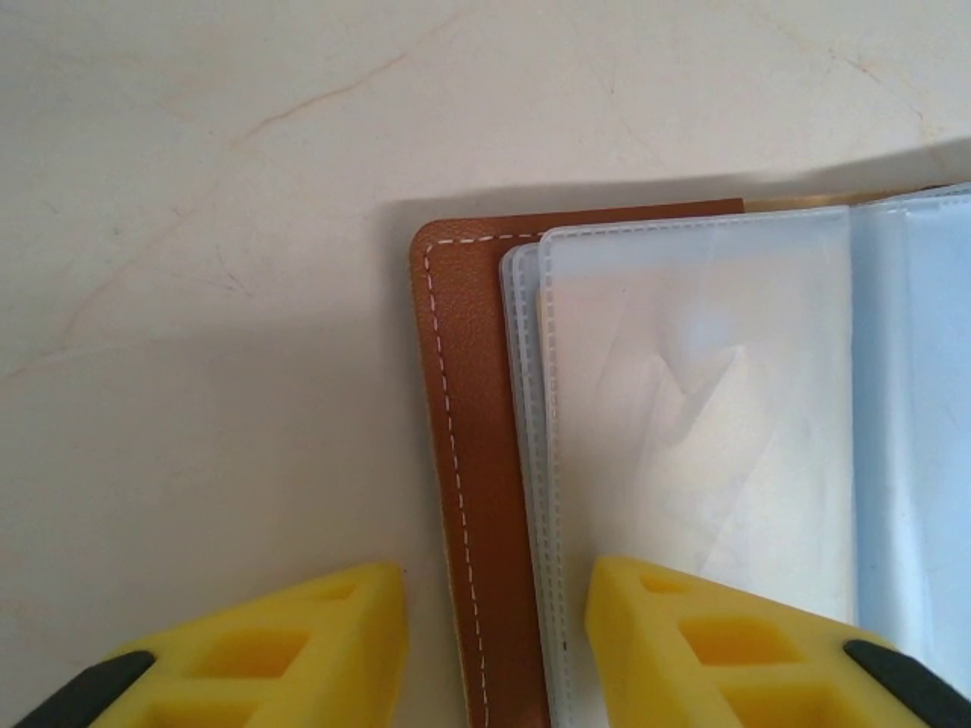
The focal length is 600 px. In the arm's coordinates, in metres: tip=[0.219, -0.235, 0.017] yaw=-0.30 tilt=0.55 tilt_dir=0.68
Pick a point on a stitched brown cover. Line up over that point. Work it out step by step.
Stitched brown cover: pixel (457, 254)
Going straight down, the gripper lands at: (496, 585)
Gap right in the picture ≈ -0.006 m
Gap up in the picture ≈ 0.050 m
Picture right, in the arm's axes = (cos(yaw), sin(yaw)) = (cos(-0.30), sin(-0.30)) = (0.955, -0.296)
Picture up, in the arm's axes = (-sin(yaw), cos(yaw)) = (0.296, 0.955)
Move = gap right * picture right + gap up * picture up = -0.006 * (0.955, -0.296) + 0.050 * (0.296, 0.955) = (0.009, 0.050) m
Goal = tip + move = (0.219, -0.235) + (0.009, 0.050) = (0.228, -0.185) m
Distance to move = sqrt(0.009^2 + 0.050^2) = 0.051 m
Lined up already (within 0.02 m)? 0.051 >= 0.02, so no
